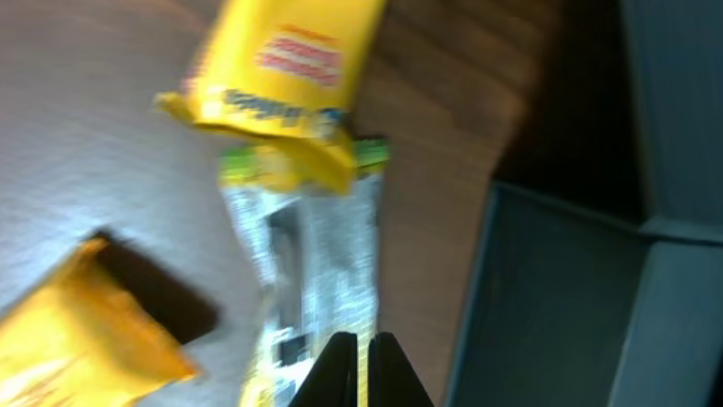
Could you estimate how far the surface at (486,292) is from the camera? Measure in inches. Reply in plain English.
The surface at (486,292) sits 7.4 inches from the camera.

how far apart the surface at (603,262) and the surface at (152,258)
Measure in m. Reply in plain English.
Straight-line distance, the surface at (603,262) to the surface at (152,258): 0.146 metres.

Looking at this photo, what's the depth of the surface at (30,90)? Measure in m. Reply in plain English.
The z-distance from the camera to the surface at (30,90) is 0.150 metres.

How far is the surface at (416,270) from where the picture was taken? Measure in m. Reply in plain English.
In this image, the depth of the surface at (416,270) is roughly 0.192 metres.

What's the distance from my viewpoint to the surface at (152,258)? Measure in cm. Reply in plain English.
The camera sees the surface at (152,258) at a depth of 17.0 centimetres.

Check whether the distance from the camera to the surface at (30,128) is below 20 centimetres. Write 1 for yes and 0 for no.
1

